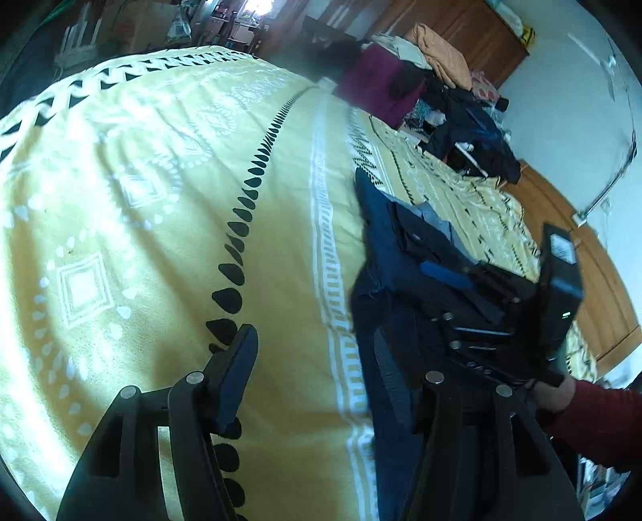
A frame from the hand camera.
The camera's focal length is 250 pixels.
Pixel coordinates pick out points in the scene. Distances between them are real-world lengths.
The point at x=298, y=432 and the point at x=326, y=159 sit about 39.2 cm from each other.
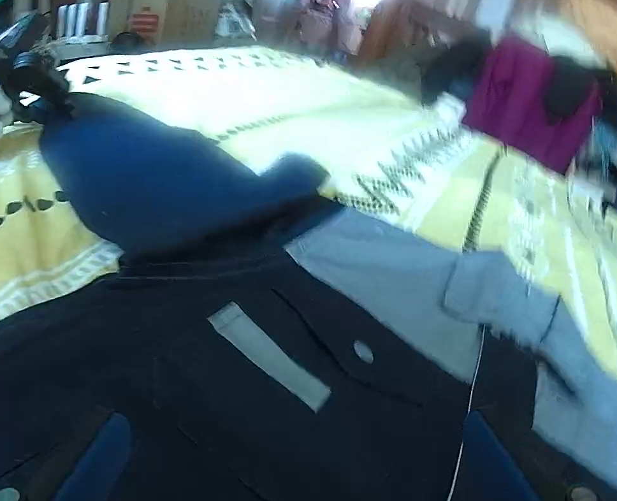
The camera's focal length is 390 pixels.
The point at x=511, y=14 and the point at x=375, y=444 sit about 219.1 cm from each other.
